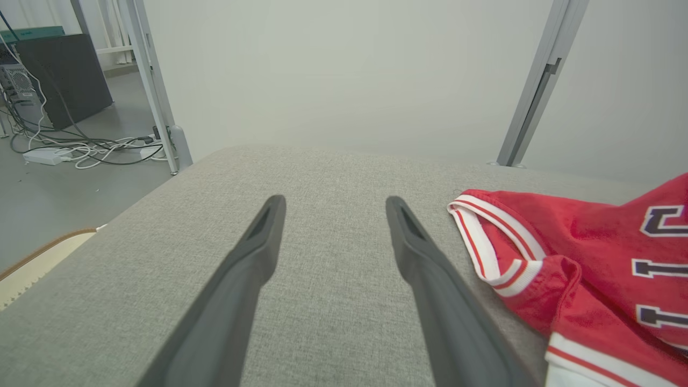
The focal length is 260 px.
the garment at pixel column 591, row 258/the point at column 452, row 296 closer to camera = point at column 452, row 296
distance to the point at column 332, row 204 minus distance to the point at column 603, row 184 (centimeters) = -7
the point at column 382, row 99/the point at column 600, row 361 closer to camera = point at column 600, row 361
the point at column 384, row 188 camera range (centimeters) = 33
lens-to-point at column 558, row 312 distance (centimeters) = 16
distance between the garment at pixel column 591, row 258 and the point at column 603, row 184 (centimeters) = 26
